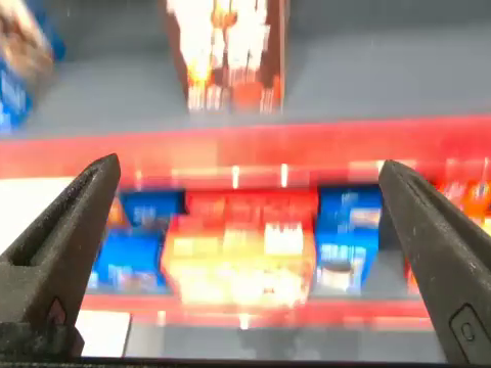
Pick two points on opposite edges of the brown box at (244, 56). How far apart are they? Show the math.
Physical size: about 8.8 cm
Opposite edges: (173, 56), (284, 56)
Size in the image = 284 - 173 = 111 px
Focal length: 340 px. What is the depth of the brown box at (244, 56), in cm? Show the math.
Depth = focal length * physical size / size in the image = 340 * 8.8 / 111 = 27.0 cm
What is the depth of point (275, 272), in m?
0.519
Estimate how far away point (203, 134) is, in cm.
29.0
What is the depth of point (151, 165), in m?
0.315
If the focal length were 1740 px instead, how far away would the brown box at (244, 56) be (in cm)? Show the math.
Depth = focal length * physical size / size in the image = 1740 * 8.8 / 111 = 137.9 cm
